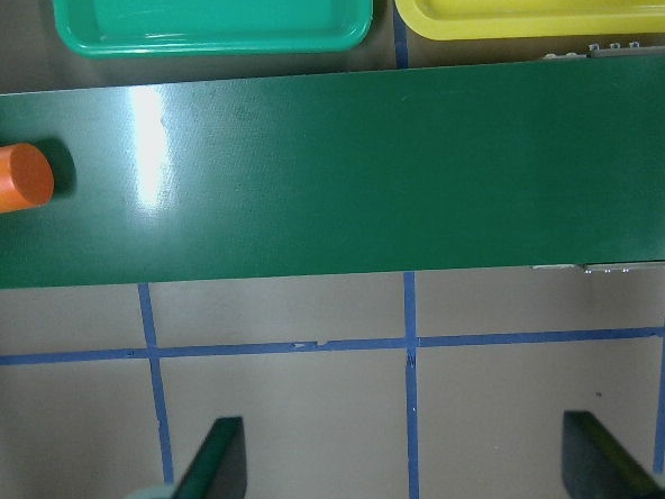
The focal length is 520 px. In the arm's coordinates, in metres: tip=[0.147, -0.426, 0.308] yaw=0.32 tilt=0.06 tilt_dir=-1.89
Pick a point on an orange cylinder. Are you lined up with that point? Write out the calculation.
Orange cylinder: pixel (26, 174)
Spot straight below the gripper: (390, 267)
Error right in the image ≈ -0.258 m
Error up in the image ≈ 0.075 m
Image right, in the arm's axes = (cos(yaw), sin(yaw)) = (cos(0.32), sin(0.32)) = (0.949, 0.315)
Image up, in the arm's axes = (-sin(yaw), cos(yaw)) = (-0.315, 0.949)
Move = error right × image right + error up × image up = -0.258 × (0.949, 0.315) + 0.075 × (-0.315, 0.949) = (-0.268, -0.010) m
Goal = tip + move = (0.147, -0.426) + (-0.268, -0.010) = (-0.121, -0.436) m
Distance to move = √((-0.268)² + (-0.010)²) = 0.268 m
Lined up (within 0.02 m)? 0.268 ≥ 0.02, so no
